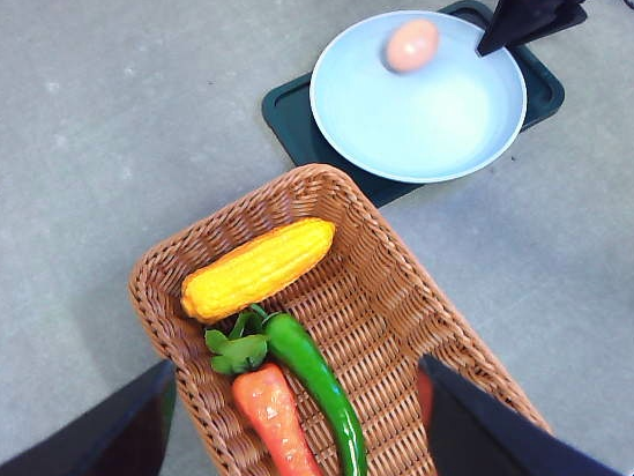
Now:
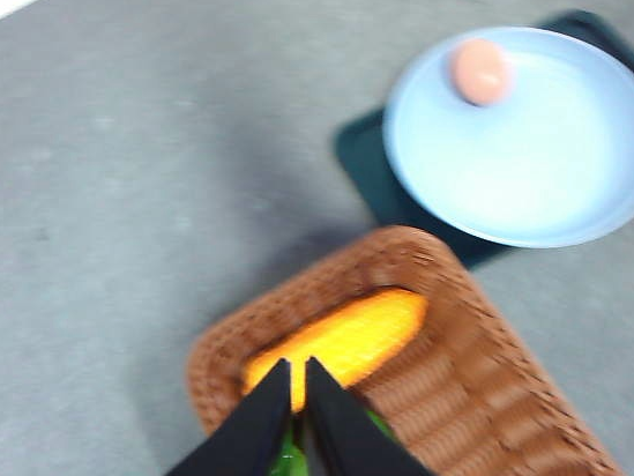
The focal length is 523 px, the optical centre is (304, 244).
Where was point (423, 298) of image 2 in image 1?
[332, 224]
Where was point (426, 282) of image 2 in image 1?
[335, 210]
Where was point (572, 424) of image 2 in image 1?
[445, 307]
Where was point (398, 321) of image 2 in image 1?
[310, 239]
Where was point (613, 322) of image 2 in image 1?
[489, 245]
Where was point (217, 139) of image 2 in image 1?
[157, 102]
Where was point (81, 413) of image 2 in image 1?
[30, 336]
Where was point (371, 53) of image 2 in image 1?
[294, 31]
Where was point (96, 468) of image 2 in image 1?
[44, 382]
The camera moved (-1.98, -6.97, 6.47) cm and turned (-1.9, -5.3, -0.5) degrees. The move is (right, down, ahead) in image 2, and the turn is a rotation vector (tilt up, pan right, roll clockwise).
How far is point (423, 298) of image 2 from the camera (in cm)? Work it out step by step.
Match in image 1: (332, 224)
Lens distortion: small
With the camera's turn undone = (332, 224) rotated by (1.9, 5.3, 0.5) degrees = (381, 207)
Shift in y = 207 − 298 = -91 px
Pixels from centre = 207 − 244 = -37 px
Depth = (focal length × move down − pixels from centre × move ahead) ÷ shift = (523 × (-6.97) − (-37) × 6.47) ÷ (-91) = (-3645.31 − (-239.39)) ÷ (-91) = -3405.92 ÷ (-91) = 37.4 cm
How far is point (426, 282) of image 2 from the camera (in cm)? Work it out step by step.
Match in image 1: (335, 210)
Lens distortion: small
With the camera's turn undone = (335, 210) rotated by (1.9, 5.3, 0.5) degrees = (384, 193)
Shift in y = 193 − 282 = -89 px
Pixels from centre = 193 − 244 = -51 px
Depth = (focal length × move down − pixels from centre × move ahead) ÷ shift = (523 × (-6.97) − (-51) × 6.47) ÷ (-89) = (-3645.31 − (-329.97)) ÷ (-89) = -3315.34 ÷ (-89) = 37.3 cm
